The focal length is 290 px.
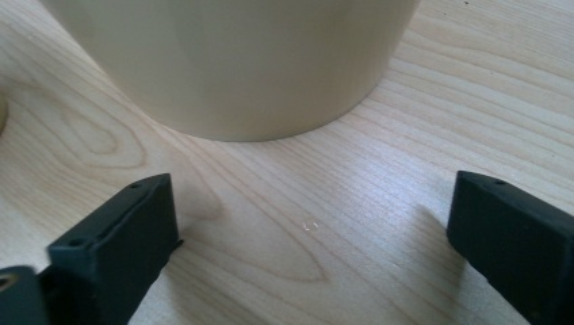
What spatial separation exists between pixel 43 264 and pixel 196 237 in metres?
0.048

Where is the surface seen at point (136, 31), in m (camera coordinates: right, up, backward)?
(-0.034, 0.030, -0.066)

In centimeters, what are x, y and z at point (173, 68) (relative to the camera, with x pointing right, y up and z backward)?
(-2.9, 2.5, -7.6)

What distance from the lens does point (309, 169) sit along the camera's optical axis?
0.107 m

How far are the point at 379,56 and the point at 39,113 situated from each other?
0.133 meters

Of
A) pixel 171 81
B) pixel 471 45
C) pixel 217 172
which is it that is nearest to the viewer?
pixel 171 81

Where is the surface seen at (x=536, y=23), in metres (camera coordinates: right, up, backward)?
(0.123, 0.068, -0.143)

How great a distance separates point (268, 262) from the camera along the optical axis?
3.63 inches

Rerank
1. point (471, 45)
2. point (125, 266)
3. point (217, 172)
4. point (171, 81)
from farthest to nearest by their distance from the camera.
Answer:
point (471, 45)
point (217, 172)
point (171, 81)
point (125, 266)

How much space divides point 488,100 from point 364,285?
0.304 feet

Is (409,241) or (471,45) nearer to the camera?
(409,241)

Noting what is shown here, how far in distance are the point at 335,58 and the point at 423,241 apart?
2.52 inches

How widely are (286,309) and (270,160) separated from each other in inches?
1.96

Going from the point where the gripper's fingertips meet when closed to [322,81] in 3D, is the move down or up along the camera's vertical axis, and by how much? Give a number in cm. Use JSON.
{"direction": "up", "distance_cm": 3.3}

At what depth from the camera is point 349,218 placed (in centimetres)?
9.8

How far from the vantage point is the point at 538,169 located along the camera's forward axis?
0.107m

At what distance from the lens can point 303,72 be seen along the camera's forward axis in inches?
3.19

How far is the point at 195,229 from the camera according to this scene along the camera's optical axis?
9.7 cm

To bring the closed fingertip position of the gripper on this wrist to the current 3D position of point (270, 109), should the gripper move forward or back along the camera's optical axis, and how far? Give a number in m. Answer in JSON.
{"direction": "back", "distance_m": 0.020}

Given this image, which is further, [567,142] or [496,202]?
[567,142]

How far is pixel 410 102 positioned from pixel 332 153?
1.65 inches

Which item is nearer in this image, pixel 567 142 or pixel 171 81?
pixel 171 81

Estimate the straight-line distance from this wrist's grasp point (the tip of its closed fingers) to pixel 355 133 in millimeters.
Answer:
27

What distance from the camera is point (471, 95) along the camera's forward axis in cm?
12.2

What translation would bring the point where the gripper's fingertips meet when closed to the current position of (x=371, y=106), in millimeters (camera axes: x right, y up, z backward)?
(26, 31, -7)

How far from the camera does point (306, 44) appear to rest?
0.072 m

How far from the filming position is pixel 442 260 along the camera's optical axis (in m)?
0.092
